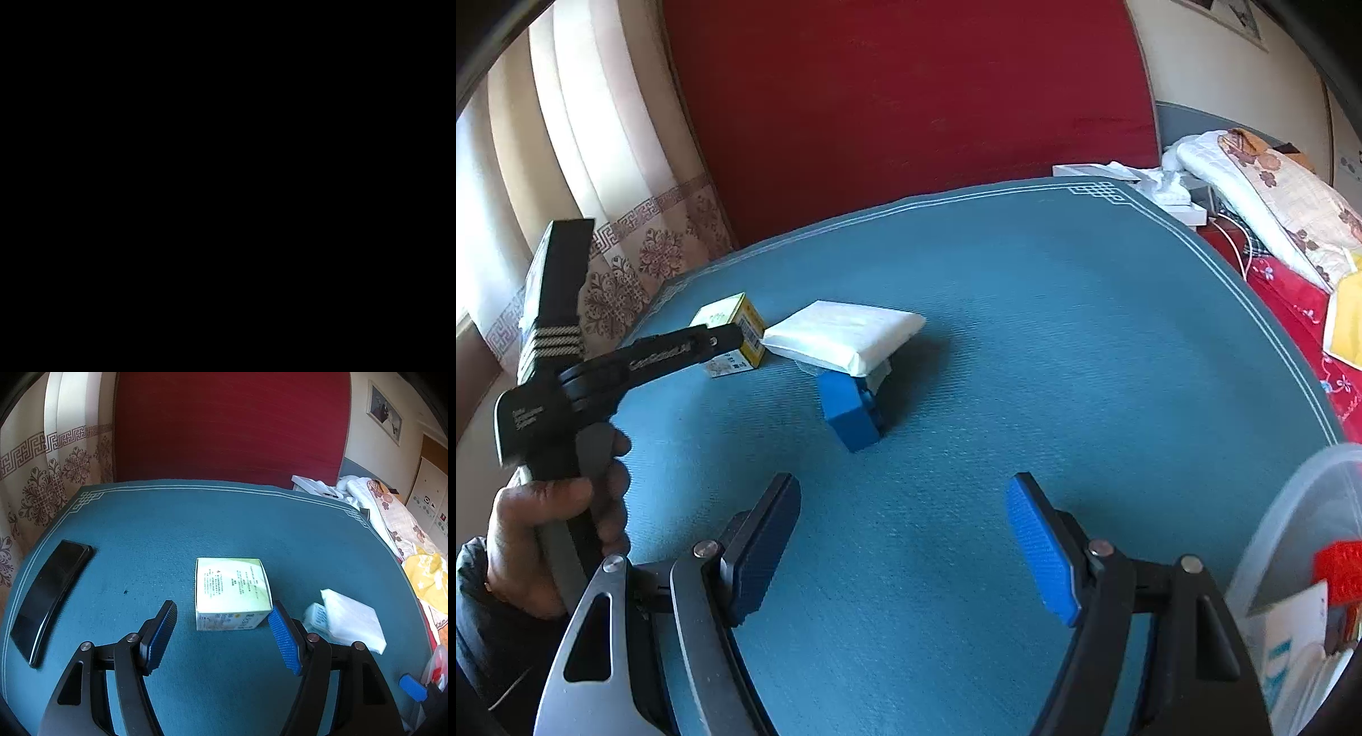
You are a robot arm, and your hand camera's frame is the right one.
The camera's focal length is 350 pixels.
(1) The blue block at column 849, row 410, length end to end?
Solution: about 41 mm
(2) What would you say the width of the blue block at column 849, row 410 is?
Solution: about 26 mm
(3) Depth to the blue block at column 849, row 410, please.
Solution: about 161 mm
